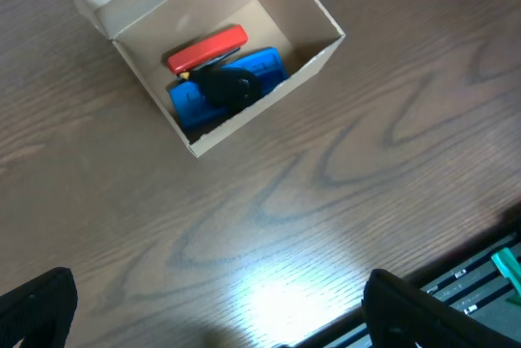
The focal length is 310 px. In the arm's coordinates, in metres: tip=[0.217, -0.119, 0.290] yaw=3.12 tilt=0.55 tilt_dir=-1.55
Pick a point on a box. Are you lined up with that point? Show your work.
Box: at (152, 27)
Going straight down, the gripper lands at: (220, 223)
Gap right in the picture ≈ -0.076 m
Gap up in the picture ≈ 0.214 m
Picture right, in the arm's axes = (cos(yaw), sin(yaw)) = (cos(3.12), sin(3.12)) = (-1.000, 0.022)
Picture up, in the arm's axes = (-sin(yaw), cos(yaw)) = (-0.022, -1.000)
Move = gap right * picture right + gap up * picture up = -0.076 * (-1.000, 0.022) + 0.214 * (-0.022, -1.000) = (0.071, -0.216) m
Goal = tip + move = (0.217, -0.119) + (0.071, -0.216) = (0.288, -0.335) m
Distance to move = sqrt(0.071^2 + (-0.216)^2) = 0.227 m
Lined up (within 0.02 m)? 0.227 >= 0.02, so no
